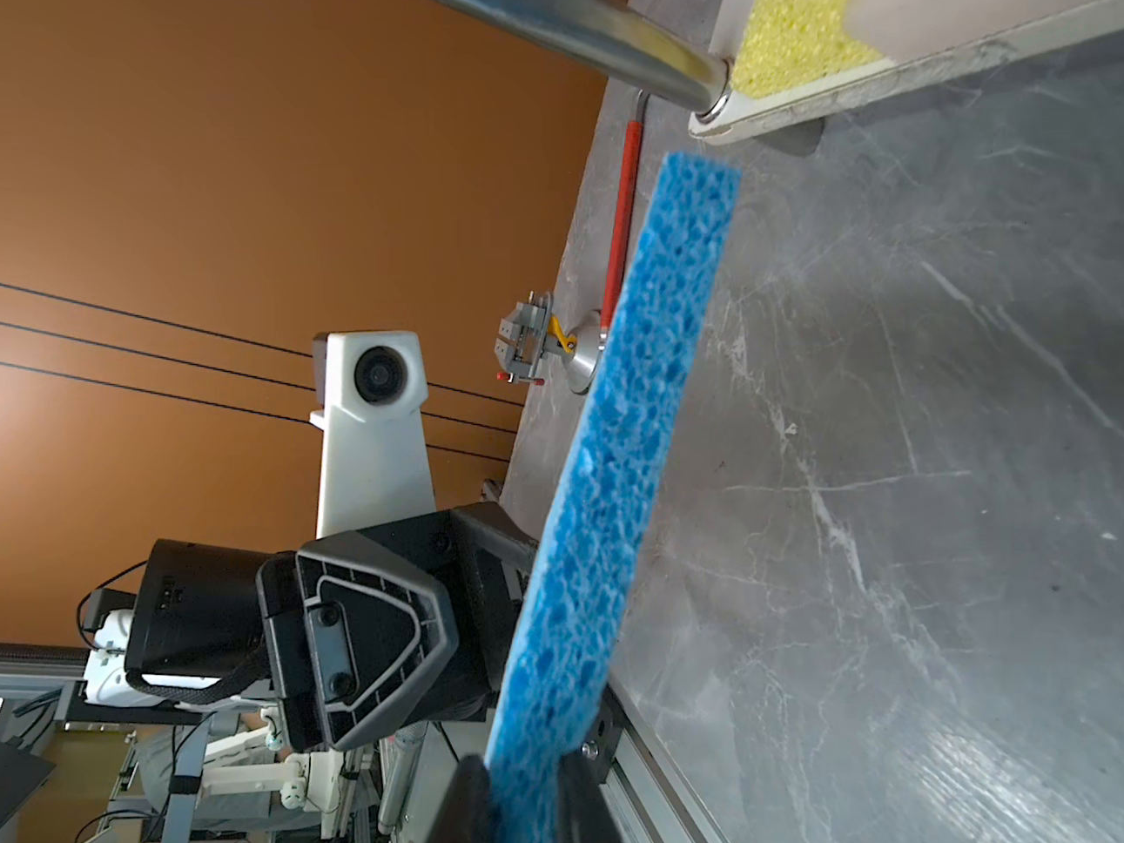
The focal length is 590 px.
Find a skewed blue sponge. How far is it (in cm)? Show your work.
Location: (613, 468)
Edges: (548, 521), (639, 544)
Apparent size = √((639 - 548)² + (544 - 521)²) = 94 px
True size ≈ 1.6 cm
Distance from the camera = focal length × true size / apparent size = 590 × 1.6 / 94 = 10.0 cm
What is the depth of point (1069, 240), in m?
0.21
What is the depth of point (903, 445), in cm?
25.6
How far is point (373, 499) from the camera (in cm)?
23.6
